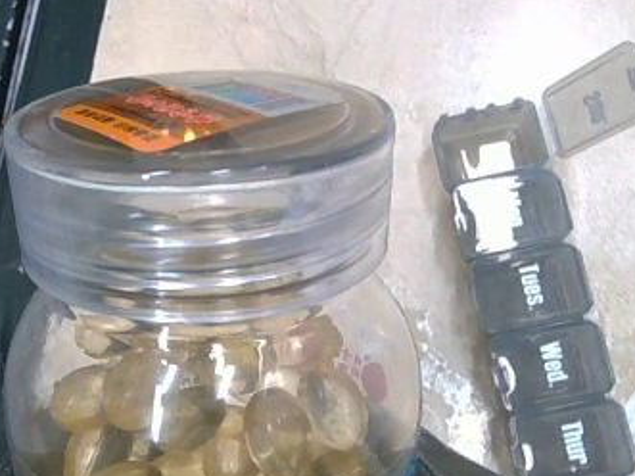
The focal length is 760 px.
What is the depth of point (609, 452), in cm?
25.7
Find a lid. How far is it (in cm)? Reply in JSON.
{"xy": [208, 194], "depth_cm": 6.6}
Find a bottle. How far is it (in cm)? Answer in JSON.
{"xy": [211, 373], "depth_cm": 7.2}
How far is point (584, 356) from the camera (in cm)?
26.3
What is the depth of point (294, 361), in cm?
7.3
